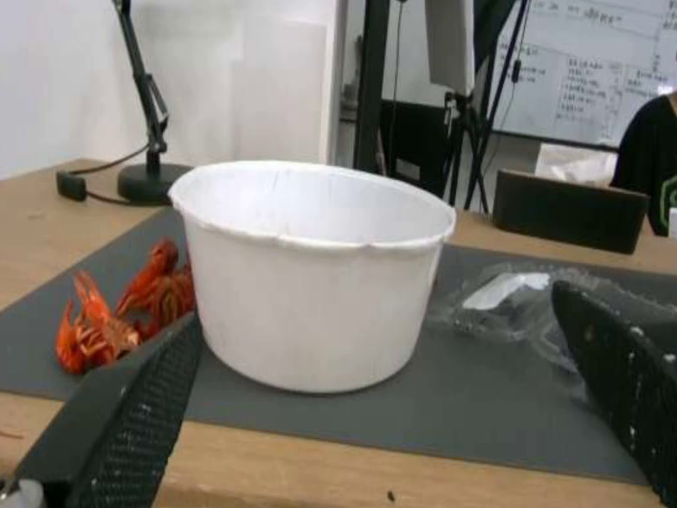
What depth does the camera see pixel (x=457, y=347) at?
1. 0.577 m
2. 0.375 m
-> 2.
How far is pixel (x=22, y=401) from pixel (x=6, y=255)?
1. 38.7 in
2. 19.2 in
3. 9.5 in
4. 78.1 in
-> 3.
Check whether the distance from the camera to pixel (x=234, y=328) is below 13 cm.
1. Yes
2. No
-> 2.
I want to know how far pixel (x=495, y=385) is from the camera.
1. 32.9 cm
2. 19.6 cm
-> 1.
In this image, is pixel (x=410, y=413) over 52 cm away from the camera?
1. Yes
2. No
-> 2.
